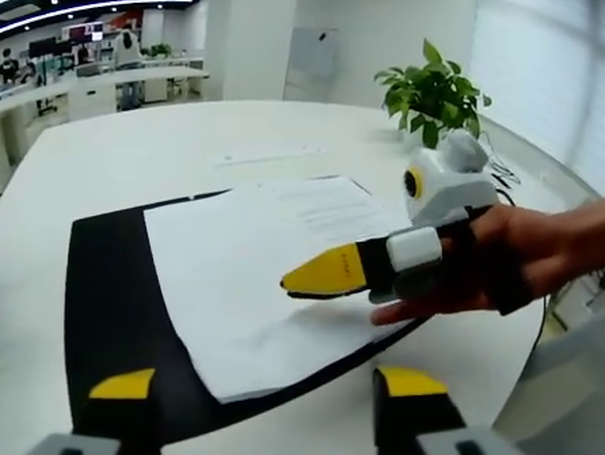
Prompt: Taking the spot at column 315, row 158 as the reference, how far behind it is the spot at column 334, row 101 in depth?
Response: Roughly 254.1 centimetres.

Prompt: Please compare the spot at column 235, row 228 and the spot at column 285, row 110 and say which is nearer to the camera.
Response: The spot at column 235, row 228.

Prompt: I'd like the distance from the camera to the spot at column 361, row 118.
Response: Roughly 115.5 centimetres.

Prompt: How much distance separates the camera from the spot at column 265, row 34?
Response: Roughly 244.2 centimetres.

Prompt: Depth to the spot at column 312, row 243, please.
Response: Roughly 35.4 centimetres.

